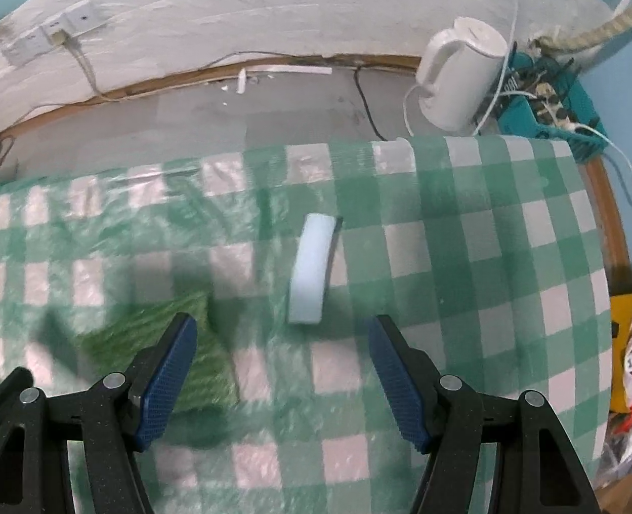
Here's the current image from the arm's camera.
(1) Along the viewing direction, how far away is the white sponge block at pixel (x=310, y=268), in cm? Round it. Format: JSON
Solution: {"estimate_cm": 19}
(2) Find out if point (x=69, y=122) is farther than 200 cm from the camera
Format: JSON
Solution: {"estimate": false}
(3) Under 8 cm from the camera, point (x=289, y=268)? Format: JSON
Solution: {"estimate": false}
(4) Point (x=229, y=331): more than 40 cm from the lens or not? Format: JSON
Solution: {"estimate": false}
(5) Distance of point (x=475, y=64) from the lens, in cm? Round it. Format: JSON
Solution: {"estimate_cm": 45}
